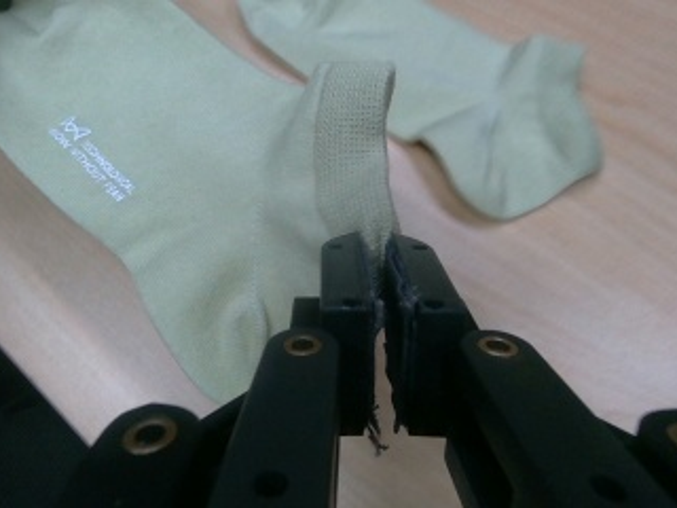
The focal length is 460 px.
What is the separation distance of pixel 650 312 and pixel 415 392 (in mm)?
151

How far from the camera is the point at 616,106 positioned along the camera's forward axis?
220 mm

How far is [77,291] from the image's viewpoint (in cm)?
19.1

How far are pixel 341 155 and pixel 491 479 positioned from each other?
0.082m

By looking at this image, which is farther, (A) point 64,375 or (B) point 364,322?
(A) point 64,375

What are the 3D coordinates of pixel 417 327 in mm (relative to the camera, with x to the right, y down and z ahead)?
(13, 12, 76)

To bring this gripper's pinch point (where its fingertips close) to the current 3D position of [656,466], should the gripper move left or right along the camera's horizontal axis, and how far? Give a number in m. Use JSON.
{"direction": "right", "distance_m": 0.031}

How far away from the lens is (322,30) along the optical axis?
24.3cm

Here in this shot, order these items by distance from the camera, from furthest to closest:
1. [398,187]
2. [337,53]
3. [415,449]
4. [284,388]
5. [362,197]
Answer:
1. [337,53]
2. [398,187]
3. [415,449]
4. [362,197]
5. [284,388]

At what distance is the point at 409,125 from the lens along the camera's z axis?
0.712ft

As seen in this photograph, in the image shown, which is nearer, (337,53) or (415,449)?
(415,449)

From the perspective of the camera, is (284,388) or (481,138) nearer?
(284,388)

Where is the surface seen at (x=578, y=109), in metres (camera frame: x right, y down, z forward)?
(0.114, -0.069, 0.219)

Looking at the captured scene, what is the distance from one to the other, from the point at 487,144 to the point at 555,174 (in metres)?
0.032

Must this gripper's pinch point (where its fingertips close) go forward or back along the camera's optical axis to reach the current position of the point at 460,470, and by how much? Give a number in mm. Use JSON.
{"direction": "back", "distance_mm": 40}

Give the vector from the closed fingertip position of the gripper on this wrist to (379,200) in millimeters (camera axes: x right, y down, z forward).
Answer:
(4, -20, 5)

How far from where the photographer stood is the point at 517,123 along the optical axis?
0.711ft

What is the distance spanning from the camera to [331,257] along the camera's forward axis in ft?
0.306

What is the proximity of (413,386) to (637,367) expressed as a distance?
14.0 centimetres

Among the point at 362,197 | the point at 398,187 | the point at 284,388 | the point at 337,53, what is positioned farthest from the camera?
the point at 337,53

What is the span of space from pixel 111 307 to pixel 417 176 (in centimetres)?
14.3

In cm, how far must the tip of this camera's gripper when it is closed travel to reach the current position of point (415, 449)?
8.6

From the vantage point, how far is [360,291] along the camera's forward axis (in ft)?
0.266

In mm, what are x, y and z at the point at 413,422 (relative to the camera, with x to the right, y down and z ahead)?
(13, 29, 79)

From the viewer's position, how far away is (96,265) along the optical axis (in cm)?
19.4

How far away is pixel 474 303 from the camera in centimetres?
18.5

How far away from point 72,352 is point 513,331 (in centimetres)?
17.5
